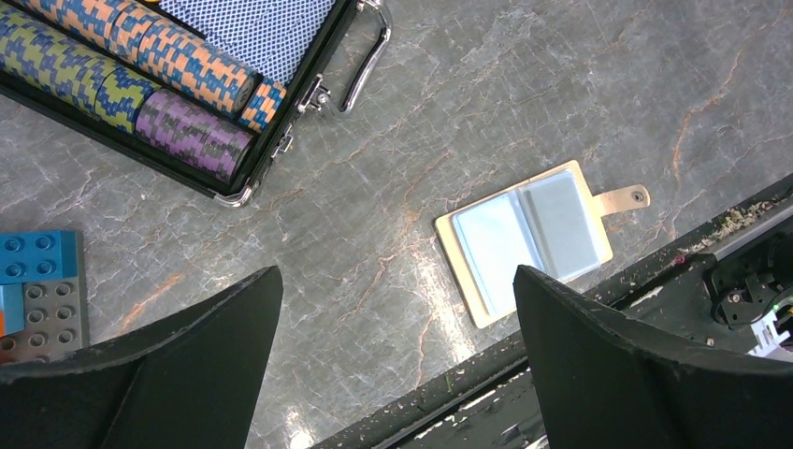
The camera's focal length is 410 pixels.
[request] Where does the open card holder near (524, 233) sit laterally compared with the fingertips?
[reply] Right by 11.2 centimeters
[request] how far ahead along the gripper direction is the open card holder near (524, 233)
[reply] About 14.7 centimeters
